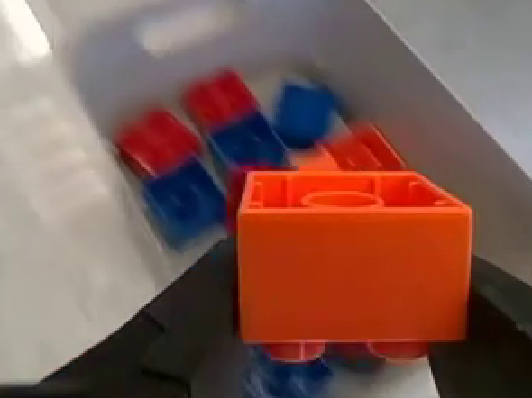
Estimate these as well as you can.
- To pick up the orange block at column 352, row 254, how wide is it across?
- Something like 0.03 meters.
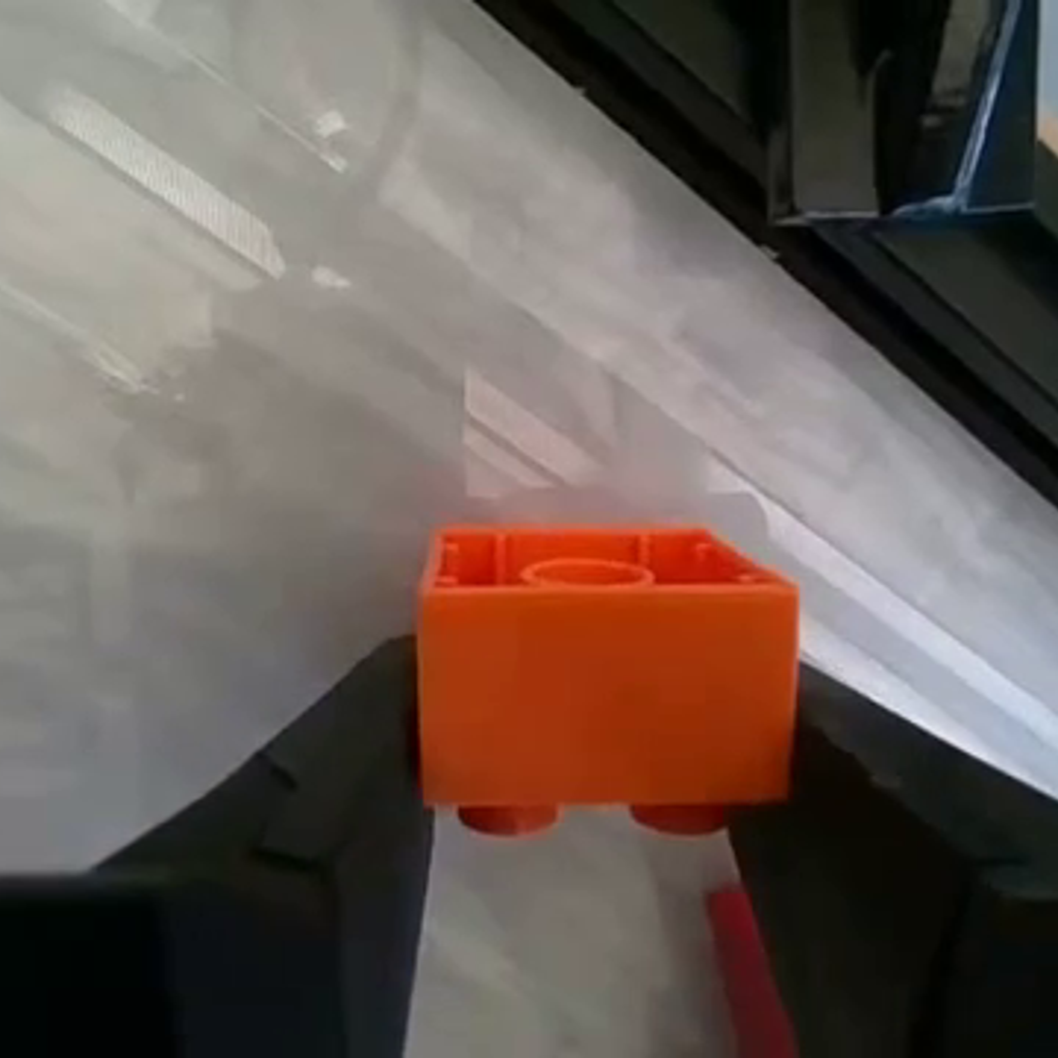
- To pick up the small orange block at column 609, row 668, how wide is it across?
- Something like 0.03 meters.
